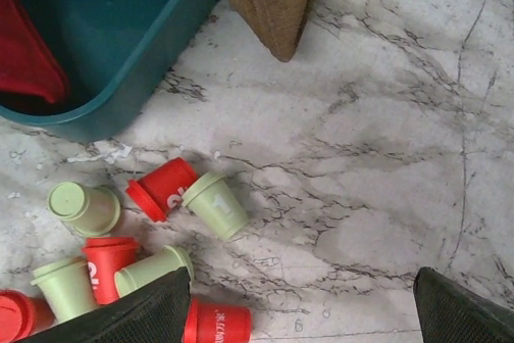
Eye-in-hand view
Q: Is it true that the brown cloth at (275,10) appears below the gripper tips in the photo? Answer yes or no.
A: no
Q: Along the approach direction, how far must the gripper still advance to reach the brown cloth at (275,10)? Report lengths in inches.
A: 8.3
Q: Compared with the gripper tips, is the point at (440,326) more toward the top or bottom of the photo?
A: bottom
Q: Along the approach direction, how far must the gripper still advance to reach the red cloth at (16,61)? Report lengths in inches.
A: 6.3
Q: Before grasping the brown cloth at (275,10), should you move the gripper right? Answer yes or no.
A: no
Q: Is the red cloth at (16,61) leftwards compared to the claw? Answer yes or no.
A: yes
